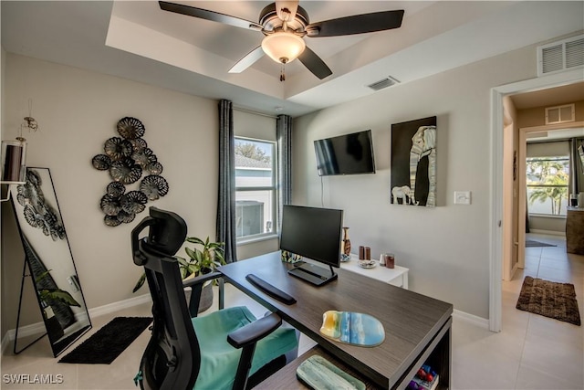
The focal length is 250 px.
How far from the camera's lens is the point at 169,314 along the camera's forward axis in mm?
971

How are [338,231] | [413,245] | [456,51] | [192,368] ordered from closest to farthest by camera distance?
[192,368], [338,231], [456,51], [413,245]

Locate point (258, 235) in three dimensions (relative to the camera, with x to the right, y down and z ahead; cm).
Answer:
(-55, 66, 406)

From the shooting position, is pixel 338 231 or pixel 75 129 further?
pixel 75 129

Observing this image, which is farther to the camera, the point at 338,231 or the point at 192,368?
the point at 338,231

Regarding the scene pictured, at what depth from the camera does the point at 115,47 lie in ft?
6.75

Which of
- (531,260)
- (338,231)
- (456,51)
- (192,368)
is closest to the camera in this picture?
(192,368)

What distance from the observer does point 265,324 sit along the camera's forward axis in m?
1.06

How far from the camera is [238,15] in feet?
6.68

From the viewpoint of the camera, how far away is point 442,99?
2568mm

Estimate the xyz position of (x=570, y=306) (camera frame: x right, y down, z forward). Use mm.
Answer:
(2946, 1176, 2611)

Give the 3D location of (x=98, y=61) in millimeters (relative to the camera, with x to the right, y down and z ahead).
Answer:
(-1799, -1236, 2293)

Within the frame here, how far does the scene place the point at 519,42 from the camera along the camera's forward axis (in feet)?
6.61

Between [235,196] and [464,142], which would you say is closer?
[464,142]

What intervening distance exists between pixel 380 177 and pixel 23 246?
353cm

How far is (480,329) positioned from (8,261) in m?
4.29

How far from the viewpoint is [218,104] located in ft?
11.1

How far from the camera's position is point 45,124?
2.27m

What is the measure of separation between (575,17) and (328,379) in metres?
2.77

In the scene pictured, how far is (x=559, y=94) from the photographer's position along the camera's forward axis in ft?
9.93

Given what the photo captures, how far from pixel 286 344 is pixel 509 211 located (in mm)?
3847

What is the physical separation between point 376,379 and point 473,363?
1630 millimetres

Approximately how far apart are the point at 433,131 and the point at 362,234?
1.50 m
